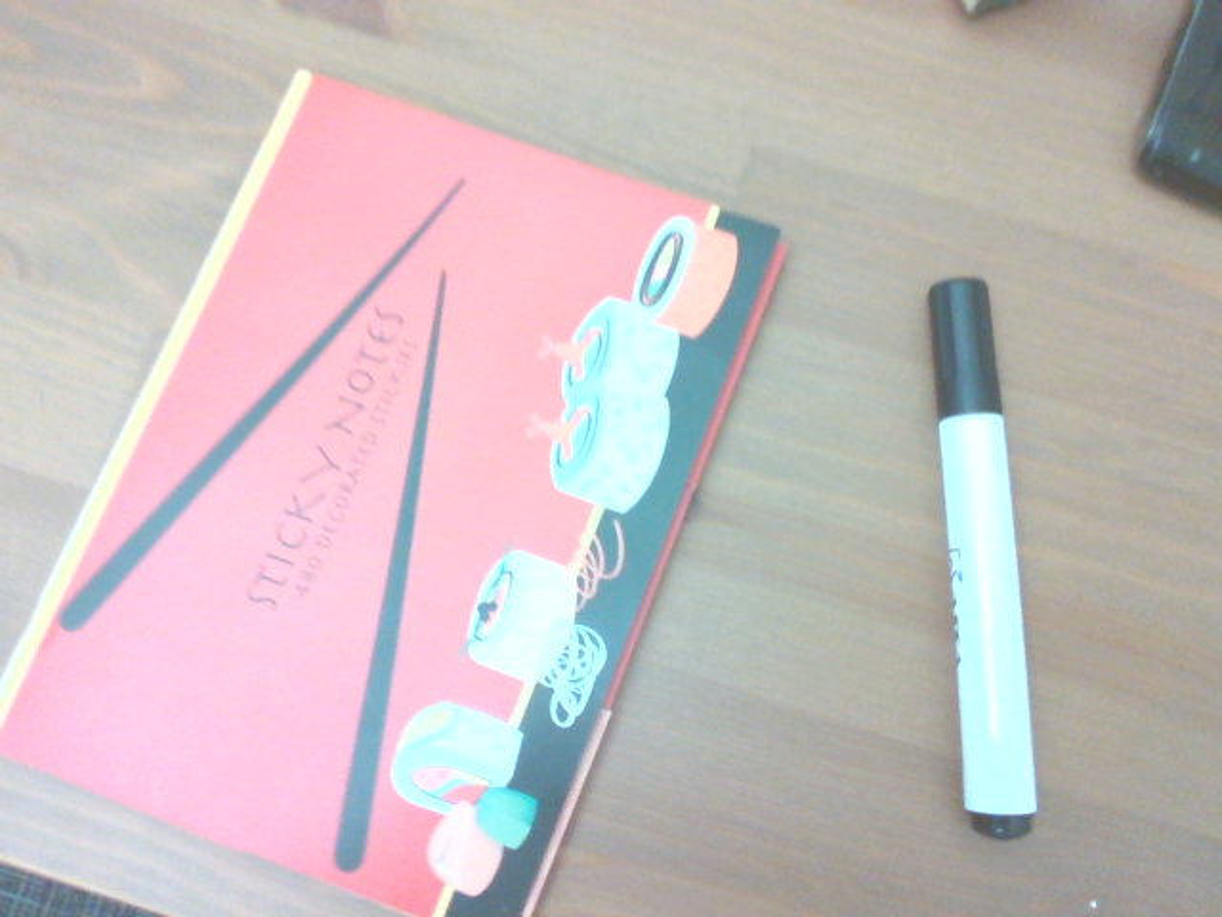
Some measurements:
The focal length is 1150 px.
Find the distance between the marker and the camera.
[A] 81.0 cm [B] 45.9 cm [C] 14.8 cm [D] 26.0 cm
[D]

Sanity check: how long is the marker really?
[A] 1.5 cm [B] 6.3 cm [C] 12.9 cm [D] 3.1 cm
[C]

